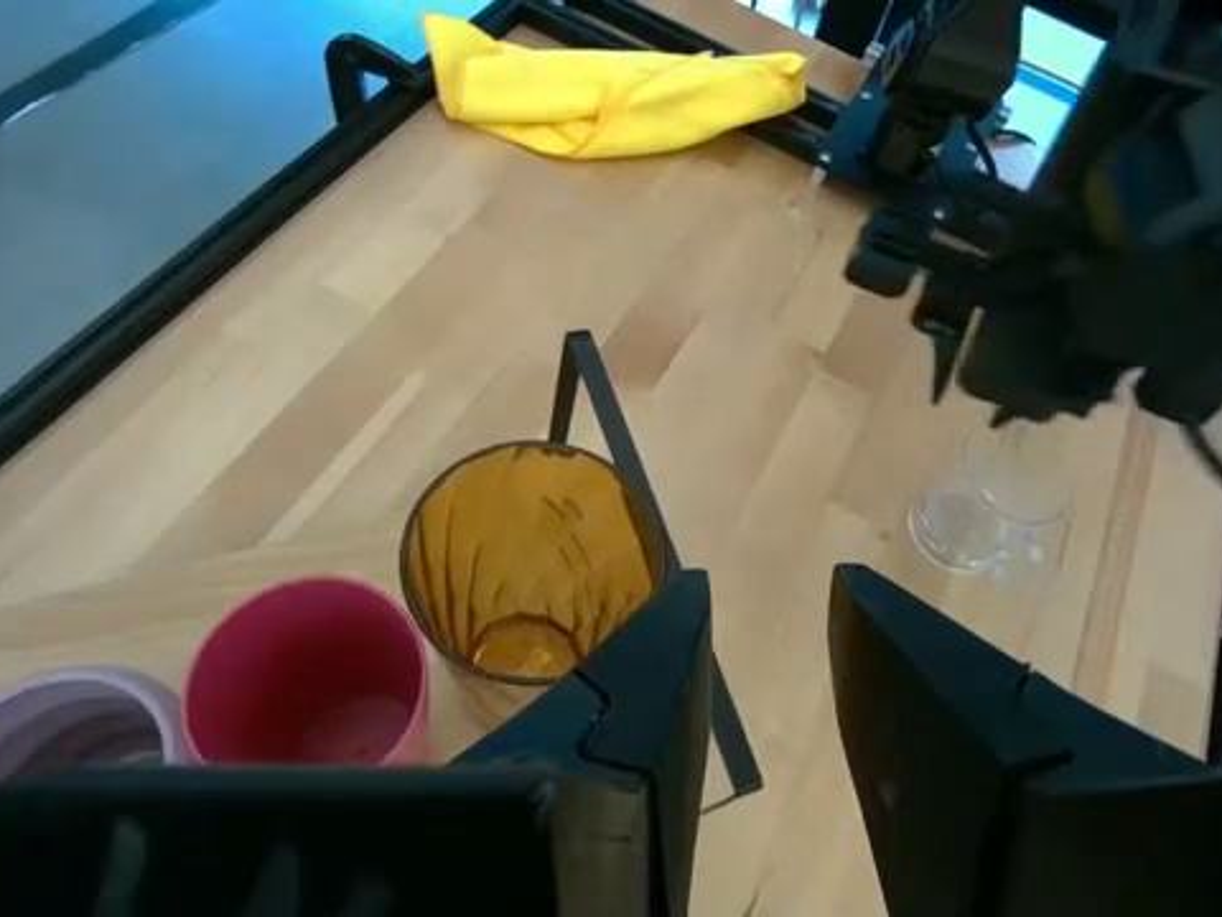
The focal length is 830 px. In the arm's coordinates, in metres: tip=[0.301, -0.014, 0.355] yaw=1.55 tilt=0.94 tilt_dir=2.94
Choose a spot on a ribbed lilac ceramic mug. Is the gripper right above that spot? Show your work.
Ribbed lilac ceramic mug: at (77, 717)
Spot straight below the gripper: (527, 891)
Gap right in the image ~ -0.178 m
Gap up in the image ~ 0.041 m
Image right, in the arm's axes = (cos(yaw), sin(yaw)) = (cos(1.55), sin(1.55)) = (0.021, 1.000)
Image up, in the arm's axes = (-sin(yaw), cos(yaw)) = (-1.000, 0.021)
Move = gap right * image right + gap up * image up = -0.178 * (0.021, 1.000) + 0.041 * (-1.000, 0.021) = (-0.045, -0.177) m
New position = tip + move = (0.301, -0.014) + (-0.045, -0.177) = (0.256, -0.191) m
Distance to move = sqrt((-0.045)**2 + (-0.177)**2) = 0.183 m
Lined up (within 0.02 m)? 0.183 >= 0.02, so no
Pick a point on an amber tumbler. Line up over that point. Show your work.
Amber tumbler: at (530, 556)
Spot straight below the gripper: (527, 891)
Gap right in the image ~ -0.021 m
Gap up in the image ~ 0.124 m
Image right, in the arm's axes = (cos(yaw), sin(yaw)) = (cos(1.55), sin(1.55)) = (0.021, 1.000)
Image up, in the arm's axes = (-sin(yaw), cos(yaw)) = (-1.000, 0.021)
Move = gap right * image right + gap up * image up = -0.021 * (0.021, 1.000) + 0.124 * (-1.000, 0.021) = (-0.124, -0.018) m
New position = tip + move = (0.301, -0.014) + (-0.124, -0.018) = (0.177, -0.032) m
Distance to move = sqrt((-0.124)**2 + (-0.018)**2) = 0.125 m
Lined up already (within 0.02 m)? 0.125 >= 0.02, so no
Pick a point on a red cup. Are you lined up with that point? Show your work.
Red cup: at (304, 696)
Spot straight below the gripper: (527, 891)
Gap right in the image ~ -0.105 m
Gap up in the image ~ 0.060 m
Image right, in the arm's axes = (cos(yaw), sin(yaw)) = (cos(1.55), sin(1.55)) = (0.021, 1.000)
Image up, in the arm's axes = (-sin(yaw), cos(yaw)) = (-1.000, 0.021)
Move = gap right * image right + gap up * image up = -0.105 * (0.021, 1.000) + 0.060 * (-1.000, 0.021) = (-0.062, -0.104) m
New position = tip + move = (0.301, -0.014) + (-0.062, -0.104) = (0.239, -0.118) m
Distance to move = sqrt((-0.062)**2 + (-0.104)**2) = 0.121 m
Lined up (within 0.02 m)? 0.121 >= 0.02, so no
